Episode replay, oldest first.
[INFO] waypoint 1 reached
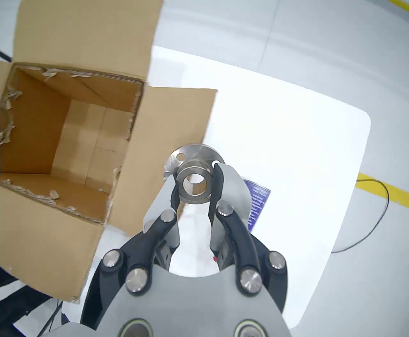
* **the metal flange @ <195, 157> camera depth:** 13.6 centimetres
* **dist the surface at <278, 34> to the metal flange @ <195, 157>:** 132.6 centimetres
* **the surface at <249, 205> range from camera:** 9.3 centimetres
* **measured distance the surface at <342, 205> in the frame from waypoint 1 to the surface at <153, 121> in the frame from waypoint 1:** 46.9 centimetres
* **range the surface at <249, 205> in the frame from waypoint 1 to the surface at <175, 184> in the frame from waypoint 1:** 5.4 centimetres
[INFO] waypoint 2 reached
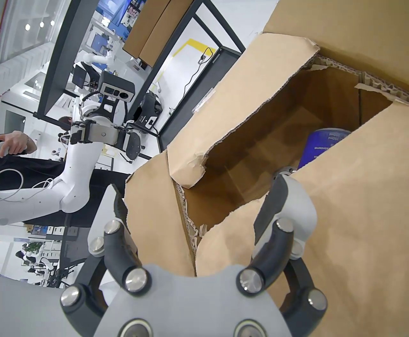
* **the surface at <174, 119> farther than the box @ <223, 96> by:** 78.1 centimetres
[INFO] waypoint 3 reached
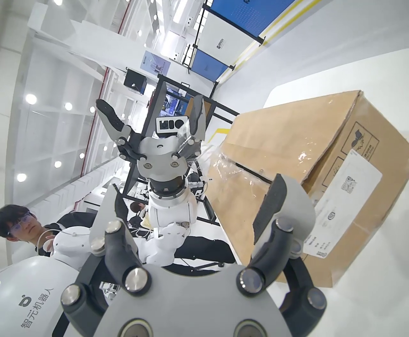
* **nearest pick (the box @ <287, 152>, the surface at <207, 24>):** the box @ <287, 152>
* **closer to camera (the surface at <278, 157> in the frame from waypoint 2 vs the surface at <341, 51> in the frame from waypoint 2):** the surface at <341, 51> in the frame from waypoint 2
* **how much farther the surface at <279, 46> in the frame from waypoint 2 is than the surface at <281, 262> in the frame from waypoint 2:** 10.6 centimetres
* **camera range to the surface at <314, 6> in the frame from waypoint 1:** 100.6 centimetres
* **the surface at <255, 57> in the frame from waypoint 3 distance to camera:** 219.4 centimetres
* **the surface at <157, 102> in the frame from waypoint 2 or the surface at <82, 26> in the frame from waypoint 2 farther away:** the surface at <157, 102> in the frame from waypoint 2
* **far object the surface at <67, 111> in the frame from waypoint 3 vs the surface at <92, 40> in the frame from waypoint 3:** the surface at <67, 111> in the frame from waypoint 3
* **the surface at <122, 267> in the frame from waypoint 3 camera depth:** 6.2 centimetres
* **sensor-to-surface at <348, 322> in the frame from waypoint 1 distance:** 86.8 centimetres
